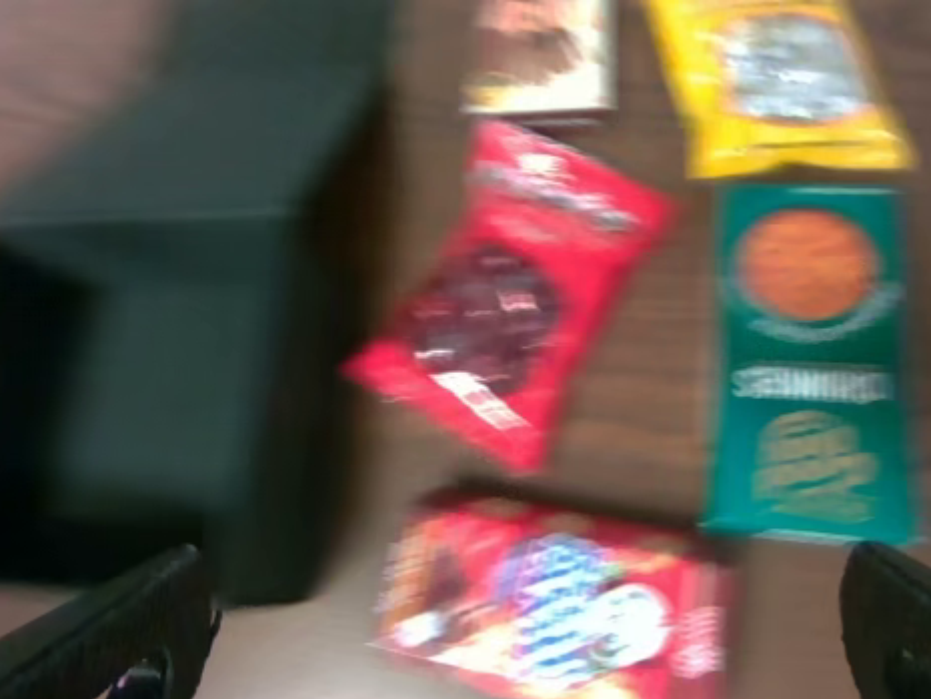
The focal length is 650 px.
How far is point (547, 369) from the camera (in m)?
0.315
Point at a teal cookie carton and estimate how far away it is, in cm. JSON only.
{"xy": [813, 481], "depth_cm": 26.1}
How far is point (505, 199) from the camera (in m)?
0.352
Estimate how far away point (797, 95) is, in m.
0.328
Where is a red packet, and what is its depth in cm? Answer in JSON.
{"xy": [475, 353], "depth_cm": 32.1}
